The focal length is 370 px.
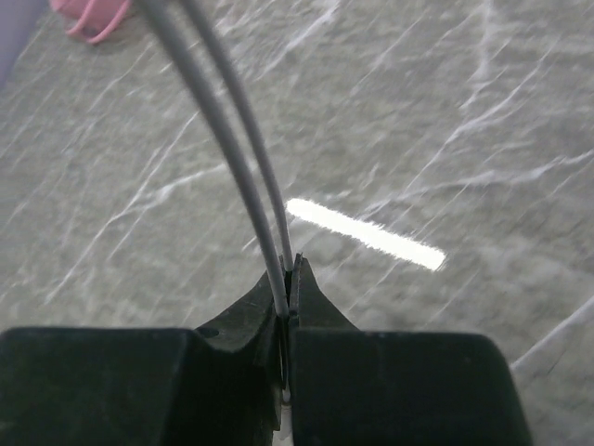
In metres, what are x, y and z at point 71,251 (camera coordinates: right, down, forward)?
(-0.222, 0.029, 0.347)

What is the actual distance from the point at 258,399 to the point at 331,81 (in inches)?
9.61

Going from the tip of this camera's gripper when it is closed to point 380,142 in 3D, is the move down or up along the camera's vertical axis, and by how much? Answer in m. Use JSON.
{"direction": "up", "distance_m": 0.069}

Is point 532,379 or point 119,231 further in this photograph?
point 119,231

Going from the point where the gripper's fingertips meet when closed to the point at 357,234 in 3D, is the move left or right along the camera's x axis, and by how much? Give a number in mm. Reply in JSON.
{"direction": "right", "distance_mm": 39}

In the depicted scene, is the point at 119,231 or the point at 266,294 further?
the point at 119,231

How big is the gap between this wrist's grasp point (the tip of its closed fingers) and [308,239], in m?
0.09

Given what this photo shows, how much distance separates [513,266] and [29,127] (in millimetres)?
532

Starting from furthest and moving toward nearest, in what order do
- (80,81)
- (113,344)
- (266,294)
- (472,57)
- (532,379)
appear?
(80,81) > (472,57) > (532,379) > (266,294) > (113,344)

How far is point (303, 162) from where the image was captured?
0.847ft

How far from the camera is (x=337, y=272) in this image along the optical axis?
0.744ft

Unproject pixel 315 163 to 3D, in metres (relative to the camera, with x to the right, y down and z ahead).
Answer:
(0.008, -0.039, 0.253)

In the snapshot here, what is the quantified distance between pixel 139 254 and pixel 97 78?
230 millimetres

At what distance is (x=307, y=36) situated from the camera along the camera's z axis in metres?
0.28

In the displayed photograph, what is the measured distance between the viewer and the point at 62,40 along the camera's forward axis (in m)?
0.46

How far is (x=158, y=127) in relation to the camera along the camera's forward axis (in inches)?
13.26

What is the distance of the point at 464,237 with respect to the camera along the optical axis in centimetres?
20.0

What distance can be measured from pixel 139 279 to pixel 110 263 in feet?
0.14

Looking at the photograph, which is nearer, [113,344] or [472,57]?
[113,344]

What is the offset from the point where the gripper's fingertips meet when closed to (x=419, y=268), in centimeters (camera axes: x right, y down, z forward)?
(7.1, 0.8, 5.8)

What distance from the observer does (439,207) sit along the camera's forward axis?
0.21 meters

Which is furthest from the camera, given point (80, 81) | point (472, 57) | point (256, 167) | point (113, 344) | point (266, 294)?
point (80, 81)

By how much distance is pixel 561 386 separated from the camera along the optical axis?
16.6 centimetres

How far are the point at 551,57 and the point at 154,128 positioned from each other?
310 mm

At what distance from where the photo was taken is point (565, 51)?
201 mm

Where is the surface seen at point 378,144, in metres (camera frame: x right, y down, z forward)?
(0.048, -0.050, 0.237)

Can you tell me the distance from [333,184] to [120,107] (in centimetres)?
26.1
